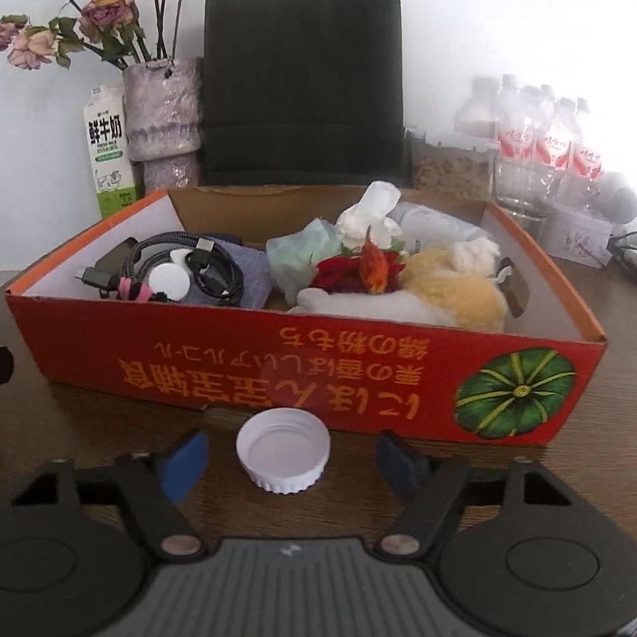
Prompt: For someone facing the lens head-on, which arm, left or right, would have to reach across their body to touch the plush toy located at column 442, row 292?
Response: Right.

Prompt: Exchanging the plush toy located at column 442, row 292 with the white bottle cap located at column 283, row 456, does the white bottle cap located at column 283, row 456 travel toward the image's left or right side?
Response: Right.

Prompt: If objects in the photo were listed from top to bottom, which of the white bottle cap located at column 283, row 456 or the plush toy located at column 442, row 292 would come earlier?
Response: The plush toy.

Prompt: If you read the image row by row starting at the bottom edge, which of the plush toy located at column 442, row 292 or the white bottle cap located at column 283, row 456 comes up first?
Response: The white bottle cap.

